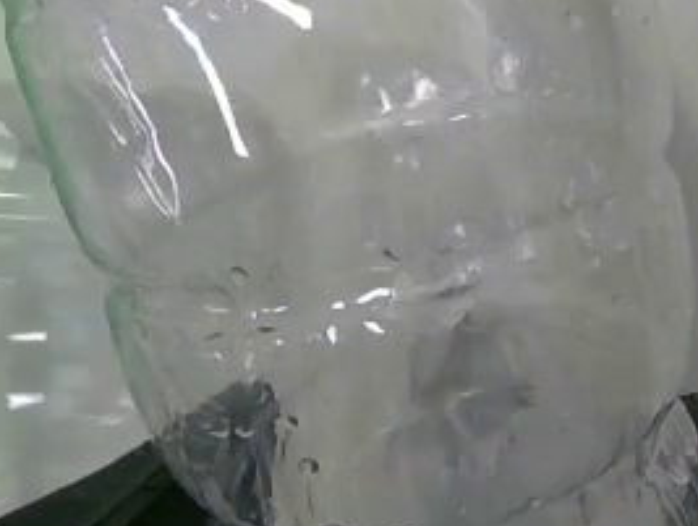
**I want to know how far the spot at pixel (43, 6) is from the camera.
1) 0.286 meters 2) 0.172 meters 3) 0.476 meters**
2

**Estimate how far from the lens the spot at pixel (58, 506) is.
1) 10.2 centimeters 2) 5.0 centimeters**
1

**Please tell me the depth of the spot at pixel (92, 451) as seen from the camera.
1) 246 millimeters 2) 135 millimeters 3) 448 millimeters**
1

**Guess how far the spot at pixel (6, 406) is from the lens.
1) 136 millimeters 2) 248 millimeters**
2

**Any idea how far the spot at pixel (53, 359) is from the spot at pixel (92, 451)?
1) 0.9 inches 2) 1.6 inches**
1

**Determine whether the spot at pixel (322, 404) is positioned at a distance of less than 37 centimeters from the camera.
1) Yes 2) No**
1

